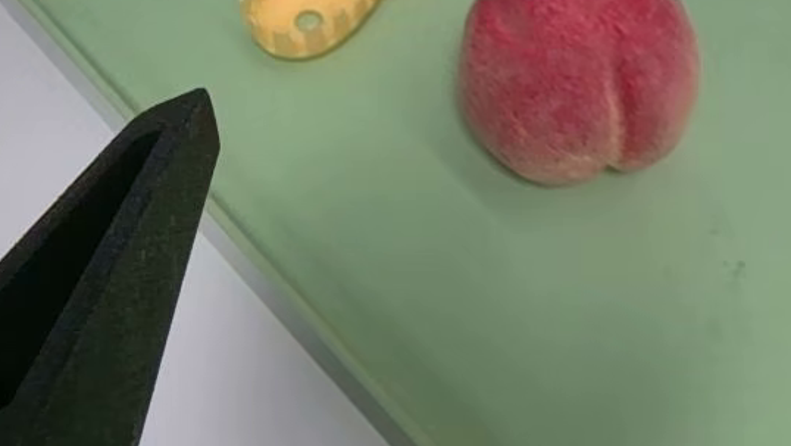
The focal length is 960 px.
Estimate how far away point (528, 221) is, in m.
0.305
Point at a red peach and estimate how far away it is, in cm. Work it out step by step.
Pixel: (578, 61)
Endpoints: (458, 80), (695, 41)
Apparent size = sqrt((695 - 458)^2 + (80 - 41)^2) = 240 px
Physical size: about 7.0 cm
Distance = focal length * physical size / apparent size = 960 * 7.0 / 240 = 28.0 cm
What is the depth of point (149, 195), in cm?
9.8
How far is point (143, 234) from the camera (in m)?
0.095
